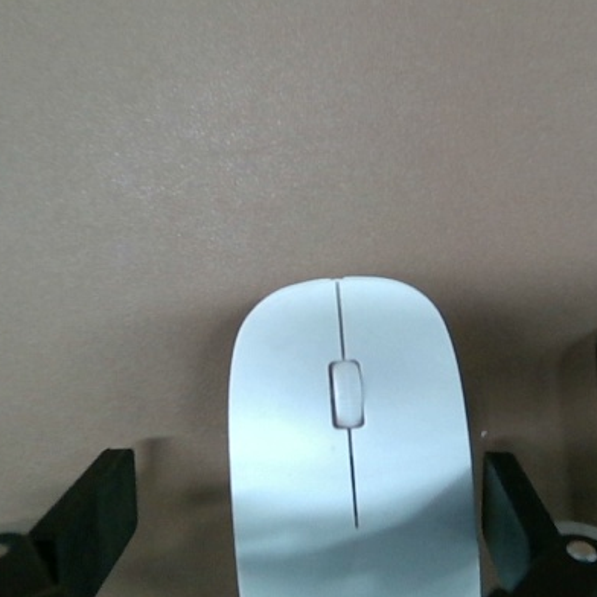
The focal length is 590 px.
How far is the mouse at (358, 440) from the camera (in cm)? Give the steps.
Actual span ~ 5.8 cm
Edges: (228, 446), (467, 436)
Span in the image = sqrt((467 - 228)**2 + (446 - 436)**2) = 239 px
Depth = focal length * actual span / span in the image = 590 * 5.8 / 239 = 14.3 cm
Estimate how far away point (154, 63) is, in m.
0.16
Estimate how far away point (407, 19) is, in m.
0.16
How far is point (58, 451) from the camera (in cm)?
15.8
